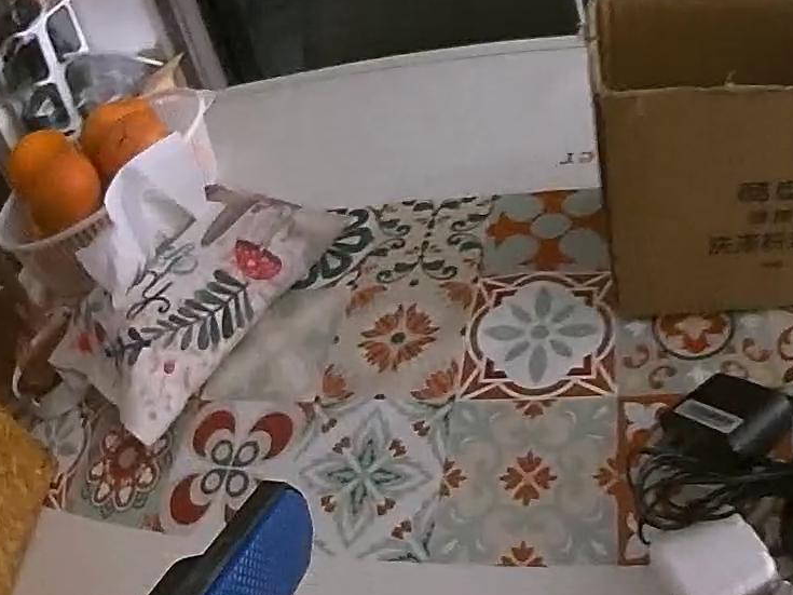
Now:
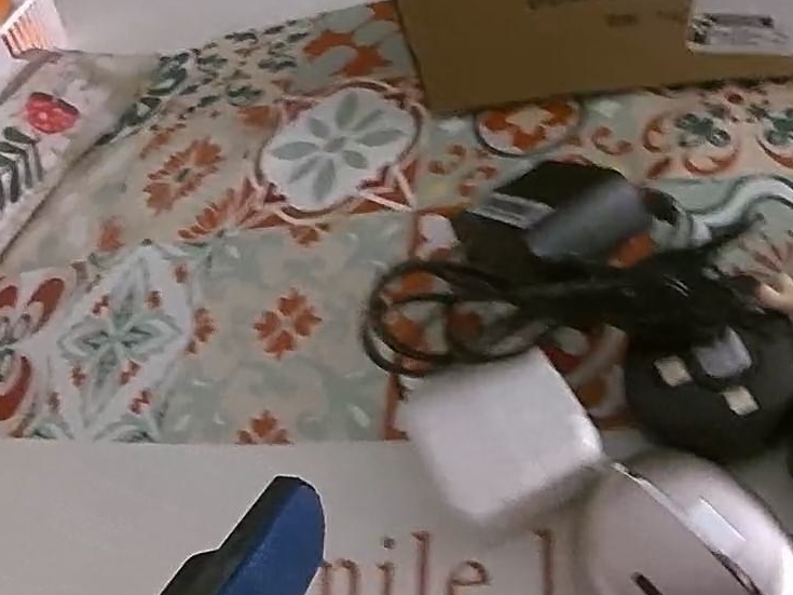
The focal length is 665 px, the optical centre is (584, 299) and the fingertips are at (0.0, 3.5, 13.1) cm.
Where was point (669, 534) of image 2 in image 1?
out of view
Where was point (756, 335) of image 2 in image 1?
out of view
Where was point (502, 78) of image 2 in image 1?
[679, 298]
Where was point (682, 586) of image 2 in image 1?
out of view
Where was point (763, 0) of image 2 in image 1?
out of view
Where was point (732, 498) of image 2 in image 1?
out of view
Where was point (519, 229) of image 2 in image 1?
[724, 434]
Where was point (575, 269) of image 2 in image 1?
[754, 460]
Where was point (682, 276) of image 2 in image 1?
out of view
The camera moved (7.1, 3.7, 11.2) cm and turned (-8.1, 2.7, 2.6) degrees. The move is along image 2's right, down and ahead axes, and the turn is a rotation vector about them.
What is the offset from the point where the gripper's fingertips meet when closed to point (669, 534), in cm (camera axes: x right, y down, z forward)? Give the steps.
In image 1: out of view, so can't triangulate
Depth: about 15.0 cm
Right of the camera: about 2.0 cm
Down from the camera: about 5.6 cm
Offset = (right, down, depth) - fingertips = (2.0, 5.6, 15.0) - (0.0, 3.5, 13.1) = (2.0, 2.1, 1.9) cm
Would the fingertips close on that exact spot? no
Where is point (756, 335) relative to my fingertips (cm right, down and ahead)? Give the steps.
In image 1: out of view, so can't triangulate
Depth: about 18.4 cm
Right of the camera = (x - centre x) * depth / focal length = (756 - 584) * 18.4 / 665 = 4.8 cm
Down from the camera = (y - centre y) * depth / focal length = (335 - 299) * 18.4 / 665 = 1.0 cm
Offset = (right, down, depth) - fingertips = (4.8, 1.0, 18.4) - (0.0, 3.5, 13.1) = (4.8, -2.5, 5.3) cm
Would the fingertips close on that exact spot? no
